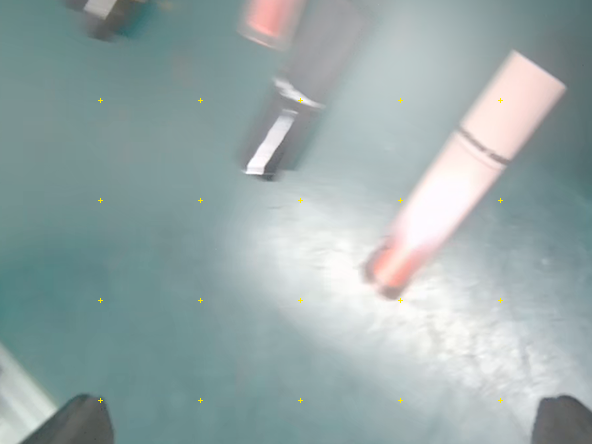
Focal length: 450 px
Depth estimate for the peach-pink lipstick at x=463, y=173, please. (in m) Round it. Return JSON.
{"value_m": 0.15}
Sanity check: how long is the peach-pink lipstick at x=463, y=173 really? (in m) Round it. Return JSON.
{"value_m": 0.10}
